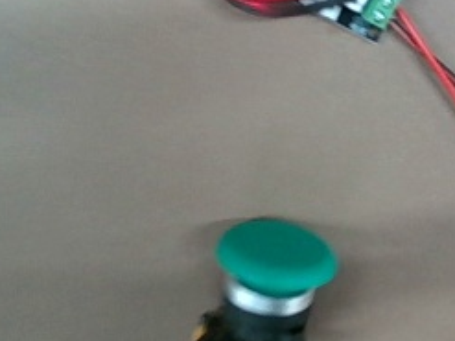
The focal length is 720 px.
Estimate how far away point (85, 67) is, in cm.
22.9
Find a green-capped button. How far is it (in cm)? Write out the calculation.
Pixel: (271, 257)
Endpoints: (225, 233), (326, 283)
Apparent span = √((326 − 225)² + (283 − 233)²) = 113 px
Real span ≈ 3.7 cm
Depth = focal length × real span / apparent span = 720 × 3.7 / 113 = 23.6 cm
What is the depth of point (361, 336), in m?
0.258
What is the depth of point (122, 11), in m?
0.225
